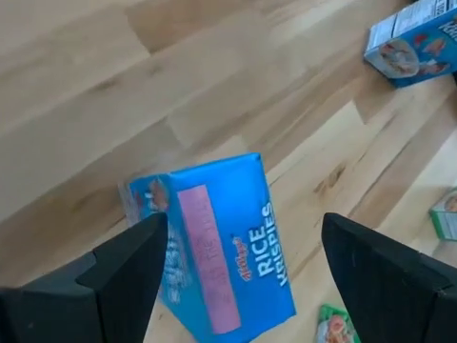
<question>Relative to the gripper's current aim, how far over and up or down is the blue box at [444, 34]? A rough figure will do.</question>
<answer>Translate 0.20 m to the right and 0.08 m up.</answer>
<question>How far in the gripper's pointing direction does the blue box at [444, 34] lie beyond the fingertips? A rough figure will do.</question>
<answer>About 0.22 m.</answer>
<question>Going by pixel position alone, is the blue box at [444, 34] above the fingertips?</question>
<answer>Yes.</answer>
